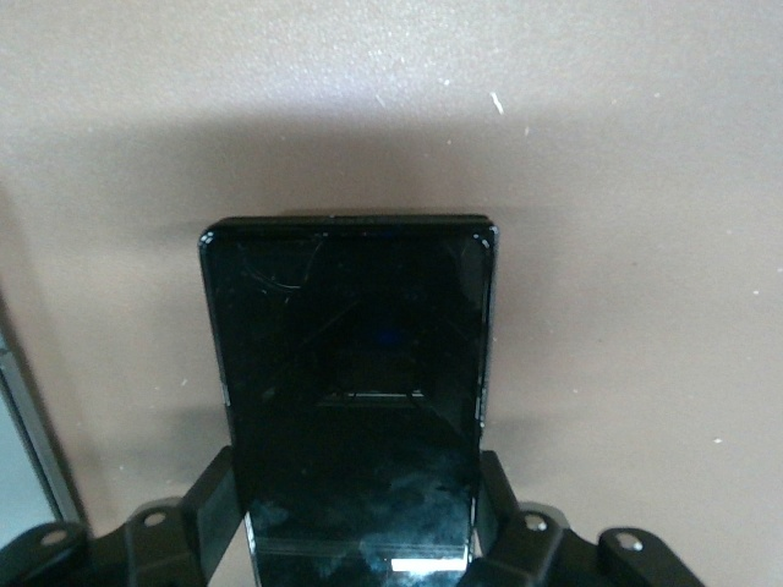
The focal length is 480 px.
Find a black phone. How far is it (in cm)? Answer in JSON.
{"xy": [351, 318], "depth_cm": 12.0}
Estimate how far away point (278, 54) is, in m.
0.114
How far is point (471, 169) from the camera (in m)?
0.125
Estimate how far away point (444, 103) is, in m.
0.119
